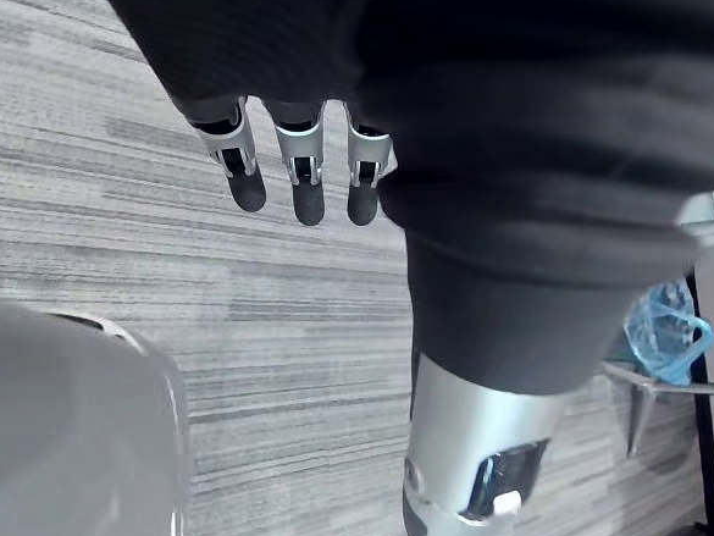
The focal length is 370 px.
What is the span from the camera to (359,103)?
63 millimetres

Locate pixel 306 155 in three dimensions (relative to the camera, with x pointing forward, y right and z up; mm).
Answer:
(147, -20, 44)

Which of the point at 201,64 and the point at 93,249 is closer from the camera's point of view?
the point at 201,64

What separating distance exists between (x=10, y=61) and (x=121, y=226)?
24.5 centimetres

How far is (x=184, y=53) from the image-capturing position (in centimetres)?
7.1

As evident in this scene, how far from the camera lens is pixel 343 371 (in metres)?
0.676

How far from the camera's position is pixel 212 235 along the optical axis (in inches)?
23.38

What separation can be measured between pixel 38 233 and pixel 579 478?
4.167 ft

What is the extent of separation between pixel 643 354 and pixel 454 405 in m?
0.903

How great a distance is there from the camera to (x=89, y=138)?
52.9 centimetres

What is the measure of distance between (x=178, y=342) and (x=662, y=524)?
156.3 centimetres

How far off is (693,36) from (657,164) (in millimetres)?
15

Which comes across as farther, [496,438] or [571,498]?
[571,498]

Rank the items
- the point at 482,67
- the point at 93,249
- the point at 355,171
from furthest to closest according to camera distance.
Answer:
the point at 93,249 → the point at 355,171 → the point at 482,67

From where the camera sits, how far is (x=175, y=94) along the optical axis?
0.087 metres

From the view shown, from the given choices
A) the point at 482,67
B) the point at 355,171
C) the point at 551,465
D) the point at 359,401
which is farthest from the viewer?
the point at 551,465

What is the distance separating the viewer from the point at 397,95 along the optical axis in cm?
5.5

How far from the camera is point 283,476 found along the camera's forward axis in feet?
1.965

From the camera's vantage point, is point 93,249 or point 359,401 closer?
point 93,249

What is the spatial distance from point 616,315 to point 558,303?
0.045 feet

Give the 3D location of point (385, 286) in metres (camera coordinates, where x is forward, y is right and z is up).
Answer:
(0.746, 0.057, -0.037)

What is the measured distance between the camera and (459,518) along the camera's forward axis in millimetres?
88

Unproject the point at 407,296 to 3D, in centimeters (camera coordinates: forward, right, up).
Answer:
(76.8, 10.5, -5.9)
